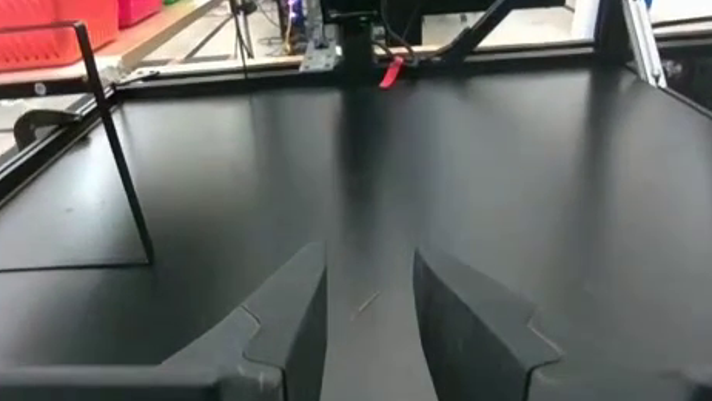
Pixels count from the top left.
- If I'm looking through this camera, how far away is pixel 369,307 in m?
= 0.291
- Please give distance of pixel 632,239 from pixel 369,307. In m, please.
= 0.171
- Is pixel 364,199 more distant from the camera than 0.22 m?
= Yes.
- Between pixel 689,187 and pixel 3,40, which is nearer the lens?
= pixel 3,40
